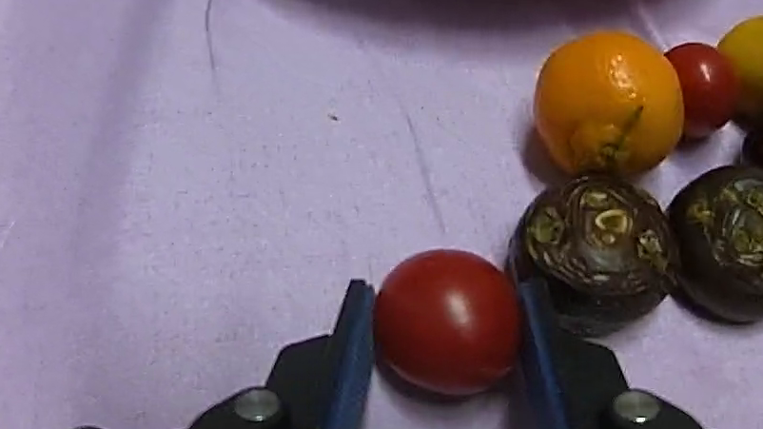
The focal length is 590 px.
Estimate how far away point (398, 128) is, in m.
0.168
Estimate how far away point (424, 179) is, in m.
0.158
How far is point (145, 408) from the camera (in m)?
0.111
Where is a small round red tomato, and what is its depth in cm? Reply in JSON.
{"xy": [446, 336], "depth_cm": 10.6}
